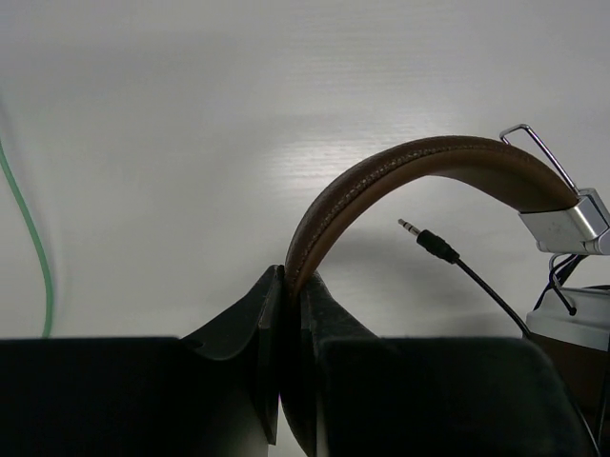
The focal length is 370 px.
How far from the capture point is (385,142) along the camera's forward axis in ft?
0.827

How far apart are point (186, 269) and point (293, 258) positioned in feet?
0.429

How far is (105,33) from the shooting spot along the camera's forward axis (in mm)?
242

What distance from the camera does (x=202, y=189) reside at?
240mm

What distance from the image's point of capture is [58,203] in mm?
231

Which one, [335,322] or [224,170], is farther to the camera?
[224,170]

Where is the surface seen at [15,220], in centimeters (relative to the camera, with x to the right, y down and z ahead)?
(-18.1, -0.8, 22.8)

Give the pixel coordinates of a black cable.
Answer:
[477, 281]

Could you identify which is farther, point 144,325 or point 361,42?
point 361,42

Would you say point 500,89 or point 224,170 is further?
point 500,89

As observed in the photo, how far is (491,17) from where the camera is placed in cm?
26.6

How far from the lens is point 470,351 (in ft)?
0.108

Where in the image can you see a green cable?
[33, 238]

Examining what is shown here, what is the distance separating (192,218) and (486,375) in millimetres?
226

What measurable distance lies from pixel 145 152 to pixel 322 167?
115 millimetres

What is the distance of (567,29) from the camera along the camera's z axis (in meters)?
0.270

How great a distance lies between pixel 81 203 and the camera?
0.232m

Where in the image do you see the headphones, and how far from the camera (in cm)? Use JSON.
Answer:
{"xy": [429, 162], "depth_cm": 13.1}

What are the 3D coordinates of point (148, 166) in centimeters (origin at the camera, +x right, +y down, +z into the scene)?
(-10.2, -4.3, 23.8)

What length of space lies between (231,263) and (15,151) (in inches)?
5.97
